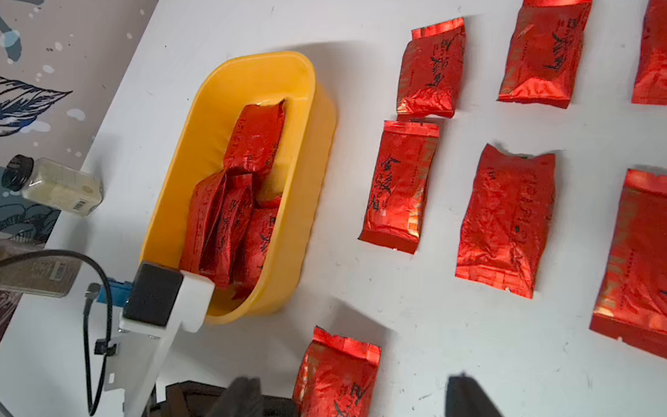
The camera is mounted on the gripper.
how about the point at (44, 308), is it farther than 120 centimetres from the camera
No
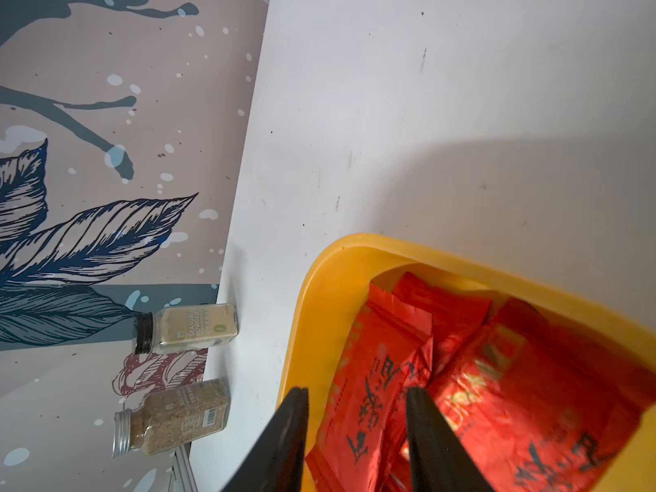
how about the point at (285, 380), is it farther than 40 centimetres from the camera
No
